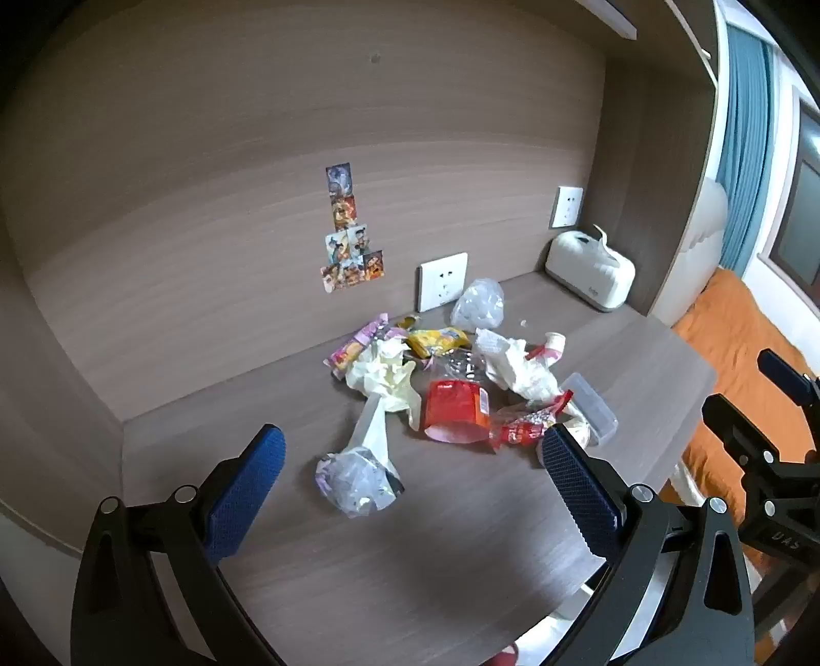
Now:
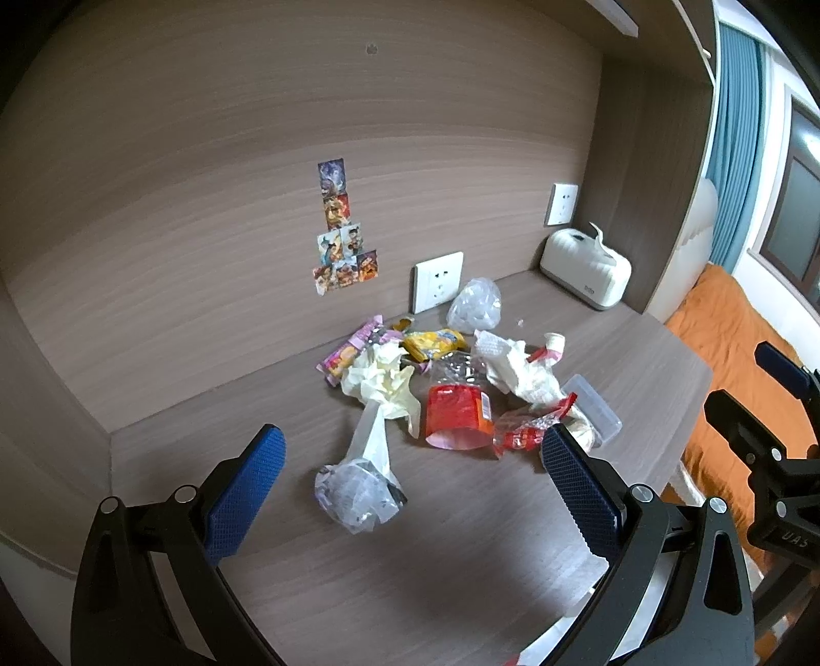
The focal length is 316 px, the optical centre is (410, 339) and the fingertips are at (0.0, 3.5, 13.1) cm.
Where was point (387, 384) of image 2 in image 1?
[389, 378]
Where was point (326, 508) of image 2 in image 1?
[326, 494]
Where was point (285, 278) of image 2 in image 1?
[294, 278]
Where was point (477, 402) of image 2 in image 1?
[476, 398]
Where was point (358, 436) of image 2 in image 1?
[359, 427]
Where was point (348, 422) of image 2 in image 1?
[352, 414]
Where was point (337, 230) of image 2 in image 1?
[345, 230]
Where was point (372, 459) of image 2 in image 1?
[371, 448]
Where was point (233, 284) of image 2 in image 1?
[245, 283]
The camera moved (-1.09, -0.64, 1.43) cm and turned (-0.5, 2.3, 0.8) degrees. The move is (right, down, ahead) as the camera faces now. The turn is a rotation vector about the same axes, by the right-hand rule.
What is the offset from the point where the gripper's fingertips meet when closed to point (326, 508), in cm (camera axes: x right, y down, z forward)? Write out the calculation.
Same point in image 1: (326, 494)
Lens distortion: too large to triangulate
Estimated depth ≈ 23.0 cm
Right of the camera ≈ -7.1 cm
Down from the camera ≈ 14.2 cm
Offset = (right, down, depth) − fingertips = (-7.1, 14.2, 23.0) − (0.0, 3.5, 13.1) = (-7.1, 10.7, 9.9) cm
Is that point where the fingertips would close? no
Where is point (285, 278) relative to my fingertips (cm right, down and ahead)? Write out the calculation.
Same point in image 1: (294, 278)
Lens distortion: small
With the camera's turn undone = (294, 278) rotated by (0.5, -2.3, -0.8) degrees = (278, 276)
Disparity in x = 278 − 285 = -7 px, too small to triangulate
Estimated depth ≈ 33.1 cm
Right of the camera ≈ -14.1 cm
Down from the camera ≈ -6.9 cm
Offset = (right, down, depth) − fingertips = (-14.1, -6.9, 33.1) − (0.0, 3.5, 13.1) = (-14.1, -10.4, 20.0) cm
Is that point where the fingertips would close? no
